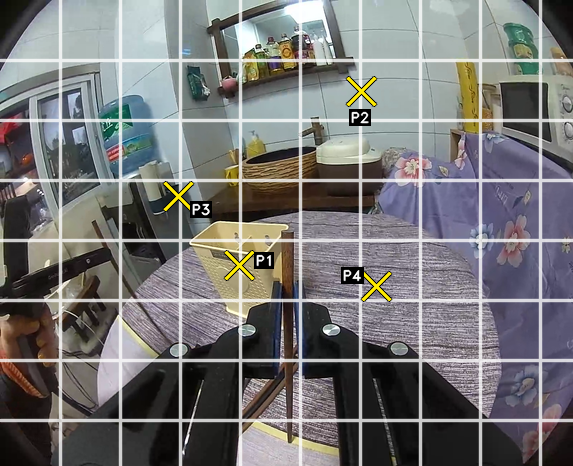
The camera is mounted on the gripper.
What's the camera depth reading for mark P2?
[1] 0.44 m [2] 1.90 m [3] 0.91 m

[3] 0.91 m

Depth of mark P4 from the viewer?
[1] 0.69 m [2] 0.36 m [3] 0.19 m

[2] 0.36 m

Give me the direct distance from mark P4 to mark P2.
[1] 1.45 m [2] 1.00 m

[2] 1.00 m

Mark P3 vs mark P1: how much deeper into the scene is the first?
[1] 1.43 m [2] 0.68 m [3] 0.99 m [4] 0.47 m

[2] 0.68 m

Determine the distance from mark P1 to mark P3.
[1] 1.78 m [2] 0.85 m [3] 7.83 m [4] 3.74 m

[2] 0.85 m

